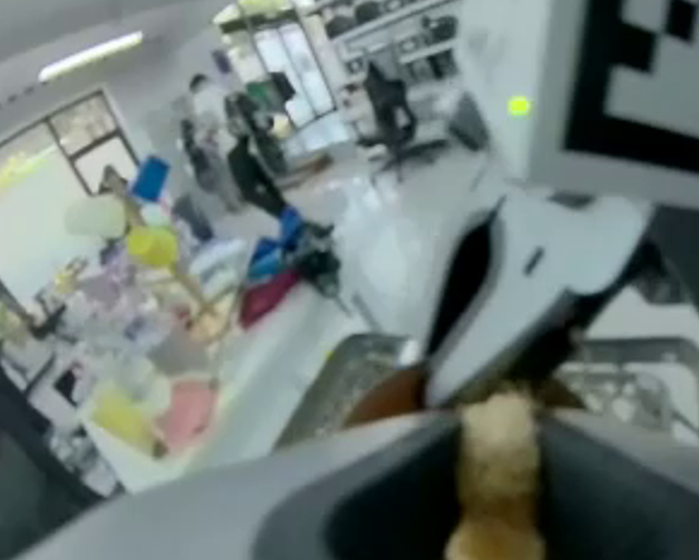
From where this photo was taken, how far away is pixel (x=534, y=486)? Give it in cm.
~6.8 centimetres
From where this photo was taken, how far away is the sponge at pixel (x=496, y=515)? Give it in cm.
~6.8 centimetres
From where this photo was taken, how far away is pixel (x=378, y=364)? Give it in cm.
~62.3 centimetres
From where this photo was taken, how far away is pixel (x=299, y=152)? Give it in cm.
~421.2 centimetres
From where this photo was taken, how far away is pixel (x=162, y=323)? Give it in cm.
~66.1 centimetres
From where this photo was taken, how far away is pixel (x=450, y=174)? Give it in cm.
~271.5 centimetres
